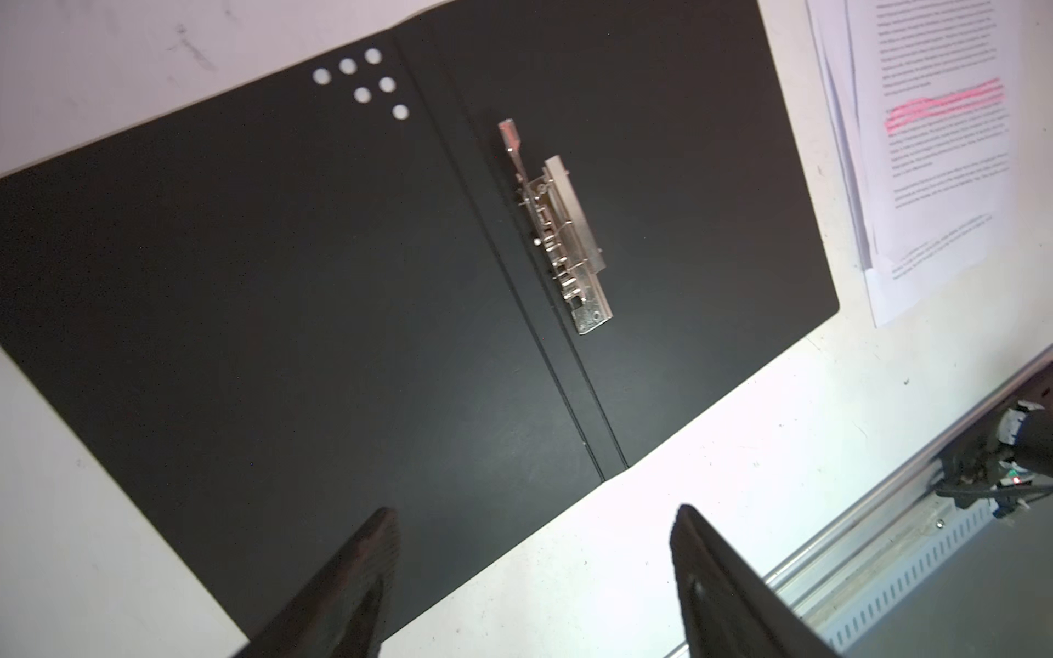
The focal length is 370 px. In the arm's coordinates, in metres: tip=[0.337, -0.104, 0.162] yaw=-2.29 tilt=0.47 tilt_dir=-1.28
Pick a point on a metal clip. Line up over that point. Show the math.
Metal clip: pixel (565, 238)
Where the gripper would land: (465, 390)
Error right in the image ≈ 0.066 m
Error up in the image ≈ 0.091 m
Image right, in the arm's axes = (cos(yaw), sin(yaw)) = (cos(-2.29), sin(-2.29)) = (-0.659, -0.752)
Image up, in the arm's axes = (-sin(yaw), cos(yaw)) = (0.752, -0.659)
Move = error right × image right + error up × image up = 0.066 × (-0.659, -0.752) + 0.091 × (0.752, -0.659) = (0.025, -0.110) m
Goal = tip + move = (0.337, -0.104) + (0.025, -0.110) = (0.362, -0.214) m
Distance to move = √(0.025² + (-0.110)²) = 0.113 m
Lined up to begin with (within 0.02 m)? 0.113 ≥ 0.02, so no
